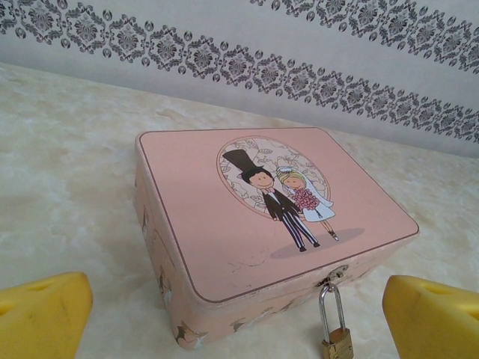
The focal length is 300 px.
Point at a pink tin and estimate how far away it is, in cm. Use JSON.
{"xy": [254, 217], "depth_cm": 24.0}
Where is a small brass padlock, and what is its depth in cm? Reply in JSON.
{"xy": [337, 340], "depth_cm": 24.8}
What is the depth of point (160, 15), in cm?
43.9
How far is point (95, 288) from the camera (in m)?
0.247
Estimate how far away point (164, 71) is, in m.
0.496
